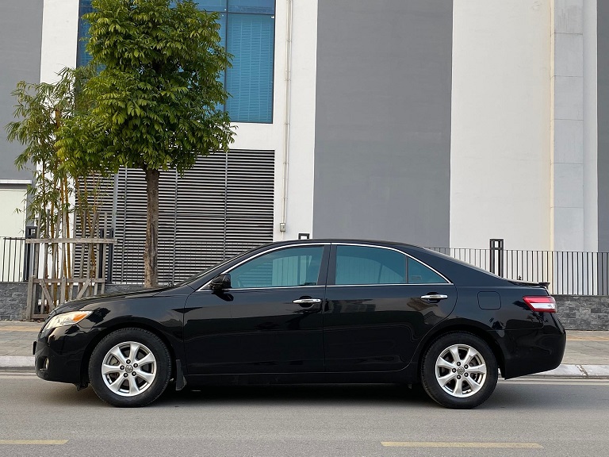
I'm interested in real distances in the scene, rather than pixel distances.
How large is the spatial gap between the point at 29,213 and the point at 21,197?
136cm

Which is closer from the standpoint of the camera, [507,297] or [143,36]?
[507,297]

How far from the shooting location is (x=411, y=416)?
270 inches

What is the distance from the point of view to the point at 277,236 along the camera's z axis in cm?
1856

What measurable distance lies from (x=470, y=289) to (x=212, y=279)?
257cm

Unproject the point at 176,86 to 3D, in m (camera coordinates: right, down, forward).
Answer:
(-1.90, -2.11, 10.88)

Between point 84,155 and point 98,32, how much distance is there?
1778mm

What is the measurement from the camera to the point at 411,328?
7.15 meters

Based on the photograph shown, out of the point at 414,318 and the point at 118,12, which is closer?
the point at 414,318

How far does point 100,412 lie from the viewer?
6.78 m

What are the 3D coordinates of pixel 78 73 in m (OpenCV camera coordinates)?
(-4.68, -3.20, 15.12)

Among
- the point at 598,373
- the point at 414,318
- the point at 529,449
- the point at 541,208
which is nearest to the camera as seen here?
the point at 529,449

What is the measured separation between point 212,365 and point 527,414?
122 inches

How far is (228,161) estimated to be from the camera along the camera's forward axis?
1869cm

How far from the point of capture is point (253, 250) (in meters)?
7.46

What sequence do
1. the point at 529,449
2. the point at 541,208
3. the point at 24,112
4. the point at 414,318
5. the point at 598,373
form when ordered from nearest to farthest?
the point at 529,449
the point at 414,318
the point at 598,373
the point at 24,112
the point at 541,208

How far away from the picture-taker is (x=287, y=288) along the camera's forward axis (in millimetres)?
7223

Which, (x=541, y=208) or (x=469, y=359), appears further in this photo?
(x=541, y=208)

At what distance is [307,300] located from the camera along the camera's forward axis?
7.13 meters

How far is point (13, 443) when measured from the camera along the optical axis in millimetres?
5535

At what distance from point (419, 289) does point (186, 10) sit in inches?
242

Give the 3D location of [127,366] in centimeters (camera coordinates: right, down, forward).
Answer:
(-169, 132, 698)

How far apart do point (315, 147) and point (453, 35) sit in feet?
15.6
